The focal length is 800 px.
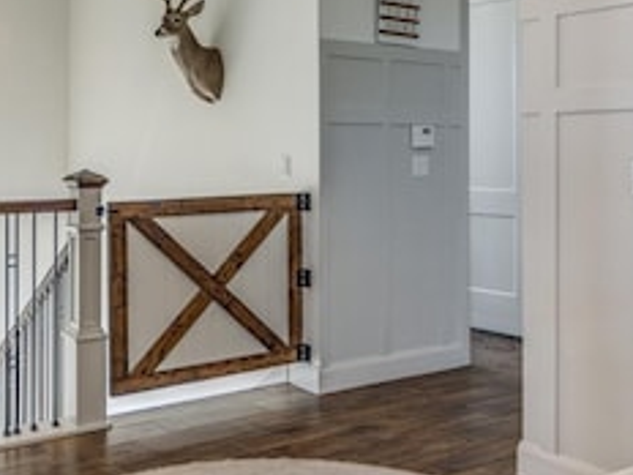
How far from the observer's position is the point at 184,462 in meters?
3.34

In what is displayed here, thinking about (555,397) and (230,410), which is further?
(230,410)

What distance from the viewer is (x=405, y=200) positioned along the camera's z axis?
15.4 feet

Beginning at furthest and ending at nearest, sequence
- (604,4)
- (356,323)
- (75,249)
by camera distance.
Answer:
(356,323), (75,249), (604,4)

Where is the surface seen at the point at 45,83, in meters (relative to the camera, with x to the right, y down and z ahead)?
(-2.35, -1.33, 6.59)

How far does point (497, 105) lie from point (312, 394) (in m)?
2.81

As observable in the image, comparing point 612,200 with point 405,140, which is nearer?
point 612,200

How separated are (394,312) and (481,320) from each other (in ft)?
5.37

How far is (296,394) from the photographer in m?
4.36

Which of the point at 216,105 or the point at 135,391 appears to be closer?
the point at 135,391

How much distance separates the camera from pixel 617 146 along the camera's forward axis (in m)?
3.03

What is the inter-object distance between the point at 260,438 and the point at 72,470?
0.87 meters

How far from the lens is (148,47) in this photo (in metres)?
5.62

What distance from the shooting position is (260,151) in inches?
182

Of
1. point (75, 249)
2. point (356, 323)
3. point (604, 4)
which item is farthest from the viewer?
point (356, 323)

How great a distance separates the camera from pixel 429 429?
393 cm

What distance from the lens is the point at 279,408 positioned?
13.5 ft

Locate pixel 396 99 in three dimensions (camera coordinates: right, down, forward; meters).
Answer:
(0.42, -0.78, 4.58)

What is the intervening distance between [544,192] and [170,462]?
1.81 metres

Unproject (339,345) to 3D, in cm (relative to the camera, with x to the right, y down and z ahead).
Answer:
(9, 56, 446)

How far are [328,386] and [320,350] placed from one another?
20cm

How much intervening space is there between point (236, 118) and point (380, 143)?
875 mm

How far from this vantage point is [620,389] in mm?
3136
